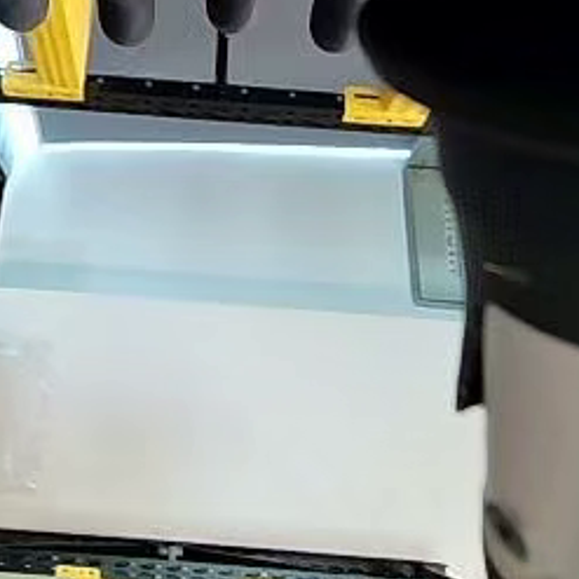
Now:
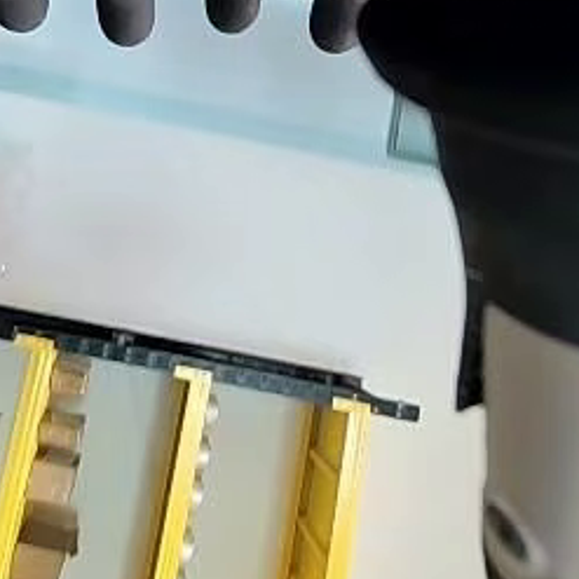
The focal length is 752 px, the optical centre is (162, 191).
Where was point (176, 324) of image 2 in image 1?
[230, 527]
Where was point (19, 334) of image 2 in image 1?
[60, 565]
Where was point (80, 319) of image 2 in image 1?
[121, 536]
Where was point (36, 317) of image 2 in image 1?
[71, 539]
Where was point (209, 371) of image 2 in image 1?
out of view
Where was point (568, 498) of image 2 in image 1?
on the gripper
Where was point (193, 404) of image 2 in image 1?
out of view
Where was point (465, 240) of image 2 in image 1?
on the gripper
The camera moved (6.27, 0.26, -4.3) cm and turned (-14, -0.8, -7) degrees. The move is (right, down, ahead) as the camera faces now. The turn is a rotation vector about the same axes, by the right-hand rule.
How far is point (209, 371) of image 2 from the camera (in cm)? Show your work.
In image 1: out of view, so can't triangulate
Depth ≈ 140.0 cm
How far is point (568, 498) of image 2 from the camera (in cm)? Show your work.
In image 1: it moves with the camera, so can't triangulate
Depth ≈ 6.9 cm
